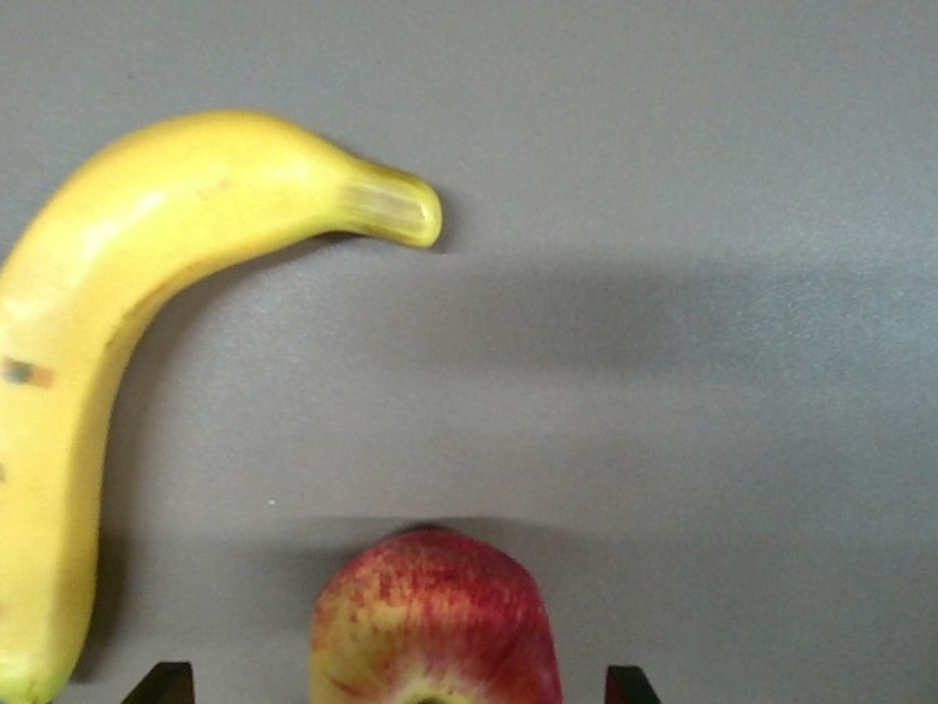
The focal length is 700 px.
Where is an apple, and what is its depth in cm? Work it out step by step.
Pixel: (434, 685)
Edge pixels: (311, 700), (557, 666)
Size in pixels = √((557 − 311)² + (700 − 666)²) = 248 px
Actual size ≈ 5.8 cm
Depth = focal length × actual size / size in pixels = 700 × 5.8 / 248 = 16.4 cm
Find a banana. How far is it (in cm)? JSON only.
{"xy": [198, 193], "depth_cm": 16.5}
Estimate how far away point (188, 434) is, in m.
0.210
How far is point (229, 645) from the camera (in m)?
0.223
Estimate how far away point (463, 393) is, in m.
0.207
